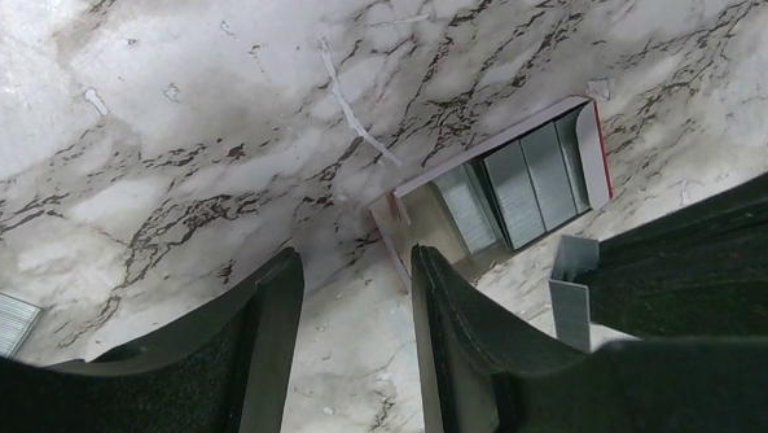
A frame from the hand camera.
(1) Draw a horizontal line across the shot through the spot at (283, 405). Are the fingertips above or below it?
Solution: above
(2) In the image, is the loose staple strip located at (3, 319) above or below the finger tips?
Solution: below
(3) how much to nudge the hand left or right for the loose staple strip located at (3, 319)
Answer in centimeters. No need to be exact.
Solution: left by 9 cm
